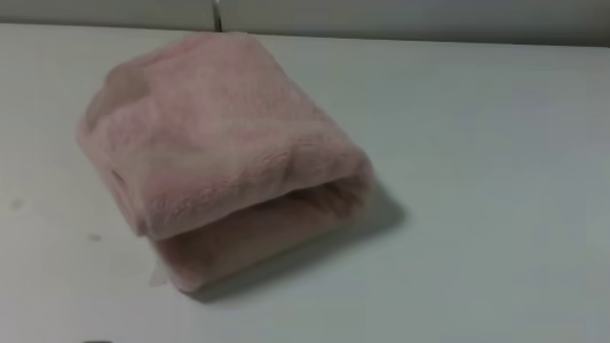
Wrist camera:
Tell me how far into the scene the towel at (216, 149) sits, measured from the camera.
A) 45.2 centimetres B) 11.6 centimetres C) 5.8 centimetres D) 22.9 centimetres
A
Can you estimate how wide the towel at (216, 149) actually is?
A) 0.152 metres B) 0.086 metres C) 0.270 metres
A
